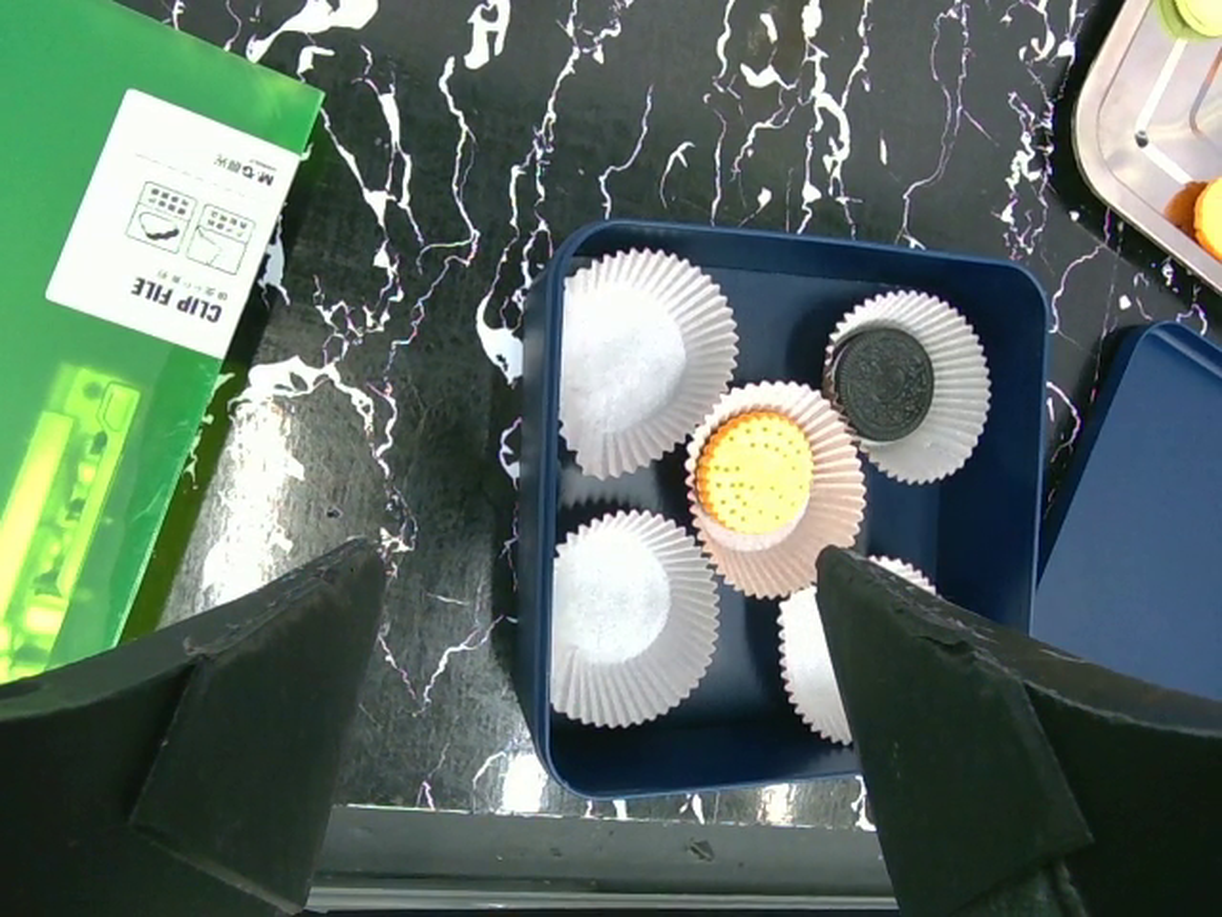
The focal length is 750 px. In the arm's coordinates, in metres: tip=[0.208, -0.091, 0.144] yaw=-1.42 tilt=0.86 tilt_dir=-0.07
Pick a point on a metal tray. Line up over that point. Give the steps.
Metal tray: pixel (1148, 119)
Spot straight below the gripper: (538, 519)
Offset right in the picture ≈ 0.292 m
Offset up in the picture ≈ 0.179 m
Picture right, in the arm's axes = (cos(yaw), sin(yaw)) = (cos(-1.42), sin(-1.42)) = (0.150, -0.989)
Picture up, in the arm's axes = (-sin(yaw), cos(yaw)) = (0.989, 0.150)
Move = offset right × picture right + offset up × picture up = 0.292 × (0.150, -0.989) + 0.179 × (0.989, 0.150) = (0.221, -0.262) m
Target = tip + move = (0.208, -0.091) + (0.221, -0.262) = (0.429, -0.353) m
Distance to move = √(0.221² + (-0.262)²) = 0.343 m
Lined up already (within 0.02 m)? 0.343 ≥ 0.02, so no
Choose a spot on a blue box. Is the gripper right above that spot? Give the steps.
Blue box: pixel (969, 526)
Spot straight below the gripper: (538, 519)
Offset right in the picture ≈ 0.182 m
Offset up in the picture ≈ -0.007 m
Picture right, in the arm's axes = (cos(yaw), sin(yaw)) = (cos(-1.42), sin(-1.42)) = (0.150, -0.989)
Picture up, in the arm's axes = (-sin(yaw), cos(yaw)) = (0.989, 0.150)
Move = offset right × picture right + offset up × picture up = 0.182 × (0.150, -0.989) + (-0.007) × (0.989, 0.150) = (0.020, -0.181) m
Target = tip + move = (0.208, -0.091) + (0.020, -0.181) = (0.228, -0.272) m
Distance to move = √(0.020² + (-0.181)²) = 0.182 m
Lined up (within 0.02 m)? 0.182 ≥ 0.02, so no
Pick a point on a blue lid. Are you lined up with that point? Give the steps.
Blue lid: pixel (1131, 581)
Spot straight below the gripper: (538, 519)
Offset right in the picture ≈ 0.297 m
Offset up in the picture ≈ -0.039 m
Picture right, in the arm's axes = (cos(yaw), sin(yaw)) = (cos(-1.42), sin(-1.42)) = (0.150, -0.989)
Picture up, in the arm's axes = (-sin(yaw), cos(yaw)) = (0.989, 0.150)
Move = offset right × picture right + offset up × picture up = 0.297 × (0.150, -0.989) + (-0.039) × (0.989, 0.150) = (0.006, -0.300) m
Target = tip + move = (0.208, -0.091) + (0.006, -0.300) = (0.214, -0.391) m
Distance to move = √(0.006² + (-0.300)²) = 0.300 m
Lined up (within 0.02 m)? 0.300 ≥ 0.02, so no
